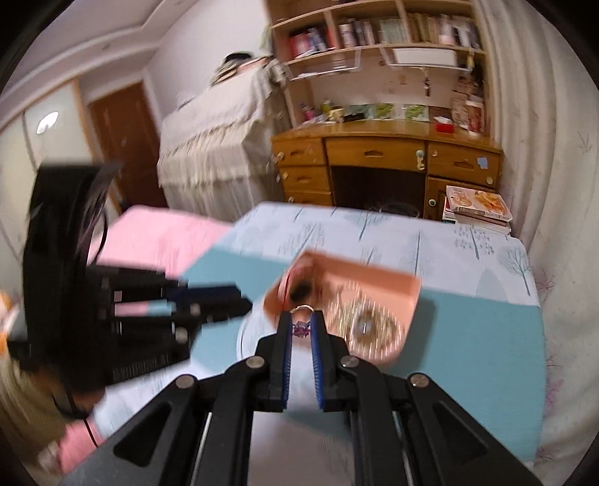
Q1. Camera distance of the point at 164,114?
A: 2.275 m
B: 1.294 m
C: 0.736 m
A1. A

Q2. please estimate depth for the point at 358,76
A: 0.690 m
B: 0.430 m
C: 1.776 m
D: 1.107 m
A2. D

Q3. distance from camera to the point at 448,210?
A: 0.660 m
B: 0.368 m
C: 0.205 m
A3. A

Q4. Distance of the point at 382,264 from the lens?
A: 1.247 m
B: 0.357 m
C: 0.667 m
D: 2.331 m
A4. B

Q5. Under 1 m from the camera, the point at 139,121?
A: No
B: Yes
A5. A

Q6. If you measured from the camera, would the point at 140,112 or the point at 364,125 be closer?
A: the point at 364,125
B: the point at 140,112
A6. A

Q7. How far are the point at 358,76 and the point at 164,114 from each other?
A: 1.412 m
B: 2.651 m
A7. B

